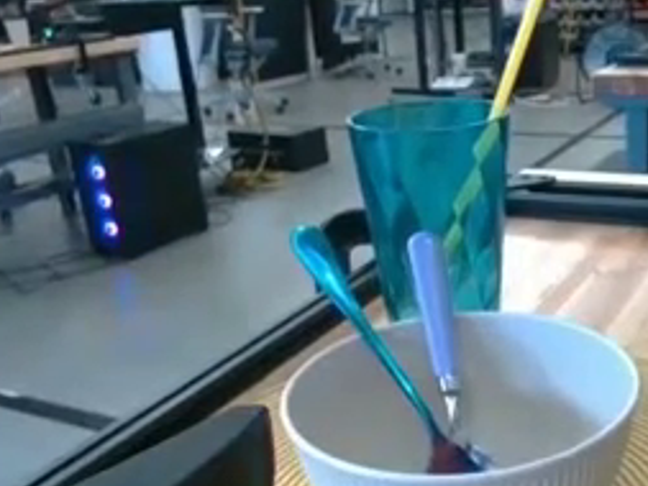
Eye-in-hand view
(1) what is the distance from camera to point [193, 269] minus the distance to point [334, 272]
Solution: Approximately 287 cm.
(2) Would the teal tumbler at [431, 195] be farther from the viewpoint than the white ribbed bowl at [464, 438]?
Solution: yes
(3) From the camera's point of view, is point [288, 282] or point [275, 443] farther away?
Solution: Point [288, 282].
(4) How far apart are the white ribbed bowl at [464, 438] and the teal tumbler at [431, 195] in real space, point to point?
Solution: Somewhere around 14 cm.
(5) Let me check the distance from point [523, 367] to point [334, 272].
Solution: ~11 cm
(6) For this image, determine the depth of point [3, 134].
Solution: 353 cm.
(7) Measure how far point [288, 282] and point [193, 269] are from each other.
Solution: About 44 cm.
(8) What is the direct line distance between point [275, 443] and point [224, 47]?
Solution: Approximately 430 cm.
